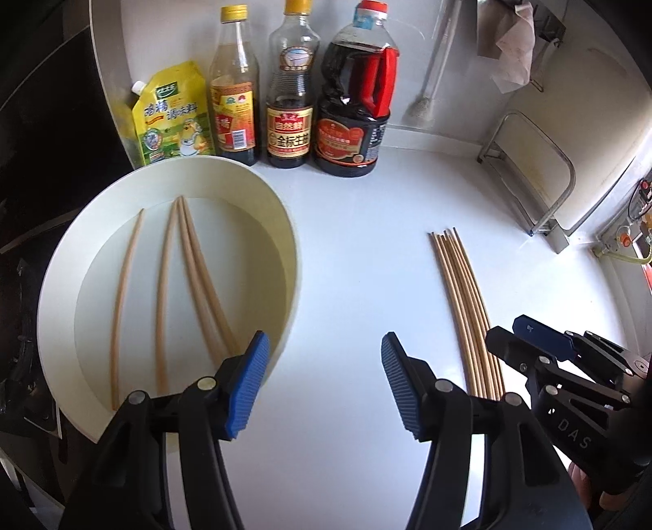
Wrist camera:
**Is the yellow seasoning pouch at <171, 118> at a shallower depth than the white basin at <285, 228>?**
No

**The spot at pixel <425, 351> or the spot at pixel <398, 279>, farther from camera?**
The spot at pixel <398, 279>

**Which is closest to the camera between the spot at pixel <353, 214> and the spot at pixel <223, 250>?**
The spot at pixel <223, 250>

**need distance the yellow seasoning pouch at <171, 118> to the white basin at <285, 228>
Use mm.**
286 millimeters

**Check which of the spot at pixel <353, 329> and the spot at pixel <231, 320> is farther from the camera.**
The spot at pixel <353, 329>

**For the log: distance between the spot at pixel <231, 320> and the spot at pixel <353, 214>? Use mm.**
200 millimeters

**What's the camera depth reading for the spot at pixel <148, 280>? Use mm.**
212 millimeters

